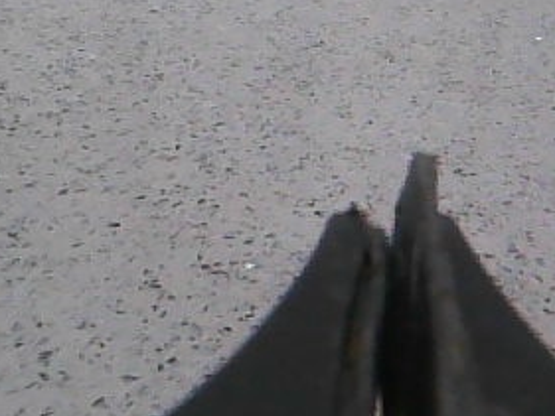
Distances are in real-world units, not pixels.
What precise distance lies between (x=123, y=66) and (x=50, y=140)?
54 millimetres

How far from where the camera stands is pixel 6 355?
0.737 feet

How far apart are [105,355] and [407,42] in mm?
198

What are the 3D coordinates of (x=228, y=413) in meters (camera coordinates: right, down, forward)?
(-0.003, 0.015, 0.077)

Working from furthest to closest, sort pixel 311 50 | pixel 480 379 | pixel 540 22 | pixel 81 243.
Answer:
pixel 540 22
pixel 311 50
pixel 81 243
pixel 480 379

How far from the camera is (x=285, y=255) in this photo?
256 millimetres

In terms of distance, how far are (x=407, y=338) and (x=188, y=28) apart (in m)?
0.283

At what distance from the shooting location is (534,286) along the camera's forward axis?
24.9 cm

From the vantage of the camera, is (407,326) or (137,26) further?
(137,26)

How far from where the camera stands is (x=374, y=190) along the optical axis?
284 mm

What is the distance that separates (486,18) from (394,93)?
0.088 metres

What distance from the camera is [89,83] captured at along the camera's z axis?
331 mm

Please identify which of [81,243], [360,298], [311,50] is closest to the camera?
[360,298]

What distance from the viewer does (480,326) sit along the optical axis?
9.1cm

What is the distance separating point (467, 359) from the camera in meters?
0.084

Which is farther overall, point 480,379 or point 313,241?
point 313,241

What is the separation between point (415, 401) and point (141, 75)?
0.842 feet

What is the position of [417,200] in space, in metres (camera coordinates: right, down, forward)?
(0.017, -0.001, 0.120)

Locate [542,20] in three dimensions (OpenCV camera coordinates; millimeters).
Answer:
(113, -79, 401)

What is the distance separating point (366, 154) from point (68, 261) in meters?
0.096

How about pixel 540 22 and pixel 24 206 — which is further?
pixel 540 22

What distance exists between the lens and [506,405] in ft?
0.252

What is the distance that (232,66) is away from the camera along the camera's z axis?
0.348 metres
